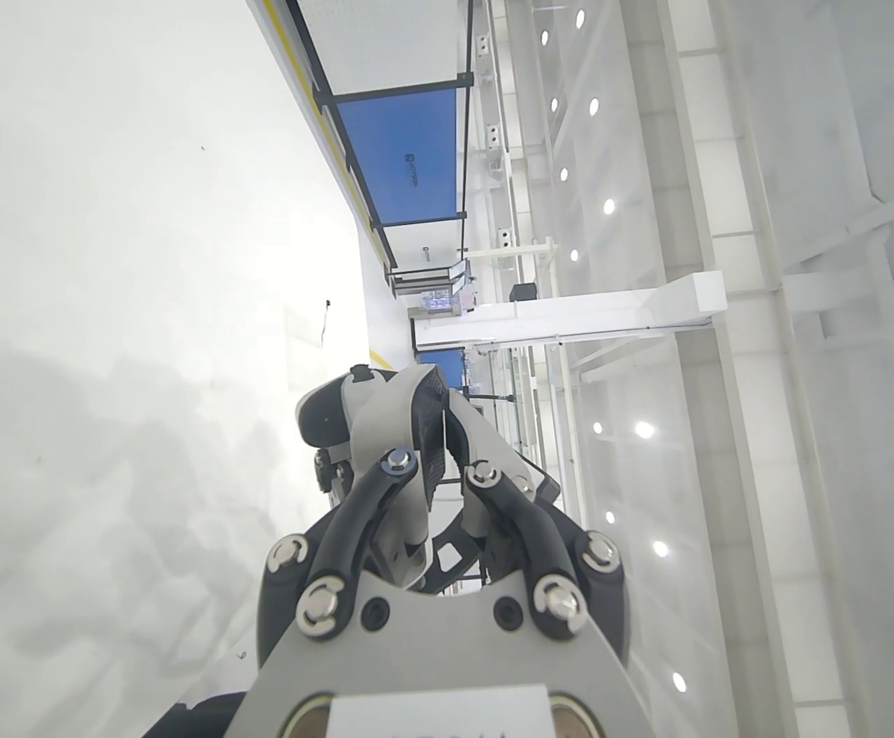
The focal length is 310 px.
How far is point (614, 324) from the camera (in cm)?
318.6
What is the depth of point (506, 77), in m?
4.401
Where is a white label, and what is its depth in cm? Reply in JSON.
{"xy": [494, 711], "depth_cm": 4.6}
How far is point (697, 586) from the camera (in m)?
2.911
